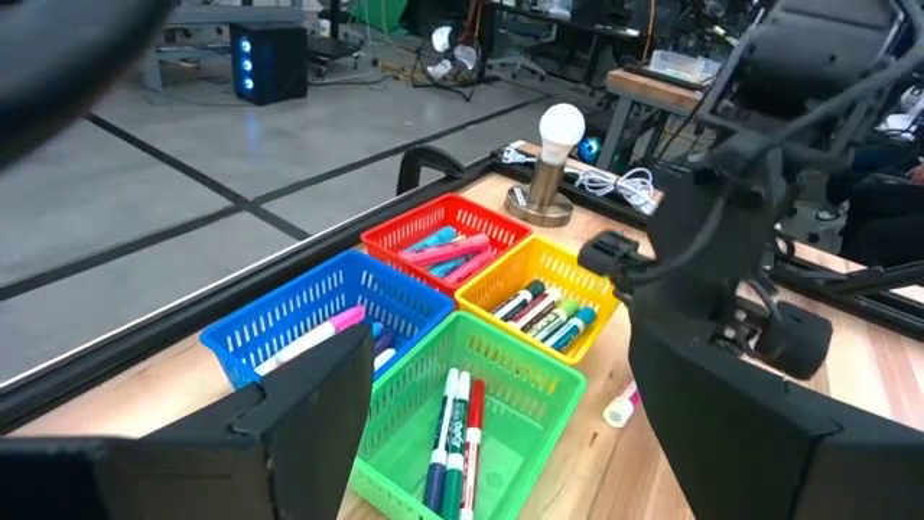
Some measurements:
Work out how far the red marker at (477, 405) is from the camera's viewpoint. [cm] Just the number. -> 35.8
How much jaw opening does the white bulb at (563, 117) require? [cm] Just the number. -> 5.7
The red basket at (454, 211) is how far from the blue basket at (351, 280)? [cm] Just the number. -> 17.5
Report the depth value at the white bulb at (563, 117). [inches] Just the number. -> 23.8
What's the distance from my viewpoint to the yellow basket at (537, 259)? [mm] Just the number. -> 503
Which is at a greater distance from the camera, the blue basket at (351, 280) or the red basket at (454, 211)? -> red basket
